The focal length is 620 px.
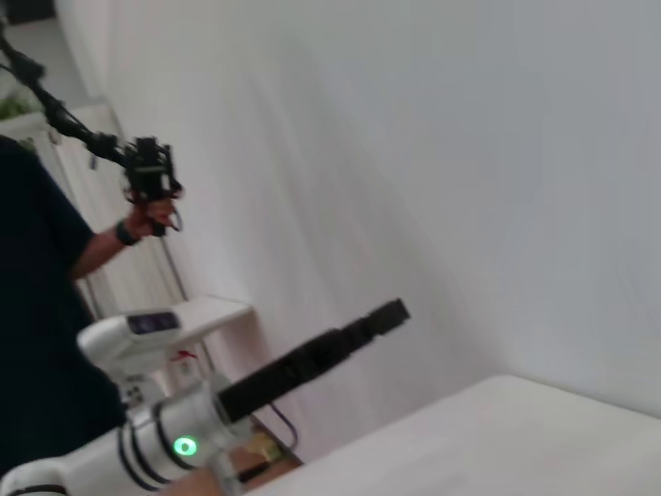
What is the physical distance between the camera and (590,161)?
0.633m

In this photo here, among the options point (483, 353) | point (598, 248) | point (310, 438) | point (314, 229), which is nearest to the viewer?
point (598, 248)

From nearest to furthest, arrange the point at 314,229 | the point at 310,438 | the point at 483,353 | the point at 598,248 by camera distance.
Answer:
the point at 598,248 → the point at 483,353 → the point at 314,229 → the point at 310,438

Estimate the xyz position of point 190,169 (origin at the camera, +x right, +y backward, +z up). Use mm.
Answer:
(-473, -2017, 257)

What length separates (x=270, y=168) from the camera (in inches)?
55.11

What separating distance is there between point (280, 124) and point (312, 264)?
0.310 metres

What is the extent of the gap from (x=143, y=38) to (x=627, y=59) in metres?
1.700

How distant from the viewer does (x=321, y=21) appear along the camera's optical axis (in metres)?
0.991

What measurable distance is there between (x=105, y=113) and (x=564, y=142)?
3297mm

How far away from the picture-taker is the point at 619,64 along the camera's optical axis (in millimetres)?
570

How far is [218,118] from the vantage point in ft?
5.232

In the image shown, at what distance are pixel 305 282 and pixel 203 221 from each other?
2.445 feet

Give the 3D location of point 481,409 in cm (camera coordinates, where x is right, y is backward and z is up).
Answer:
(18.6, -81.1, -20.7)

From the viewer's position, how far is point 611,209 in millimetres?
631

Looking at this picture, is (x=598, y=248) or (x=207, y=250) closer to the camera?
(x=598, y=248)

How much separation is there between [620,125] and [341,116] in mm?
525

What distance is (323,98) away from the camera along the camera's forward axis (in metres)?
1.069

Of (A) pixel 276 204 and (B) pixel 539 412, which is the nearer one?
(B) pixel 539 412

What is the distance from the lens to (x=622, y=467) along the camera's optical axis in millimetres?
606

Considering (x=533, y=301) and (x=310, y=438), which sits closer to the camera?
(x=533, y=301)

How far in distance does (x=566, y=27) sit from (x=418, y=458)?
493 mm

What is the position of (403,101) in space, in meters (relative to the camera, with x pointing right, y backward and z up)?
(0.091, -0.870, 0.206)

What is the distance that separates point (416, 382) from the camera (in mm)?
1123
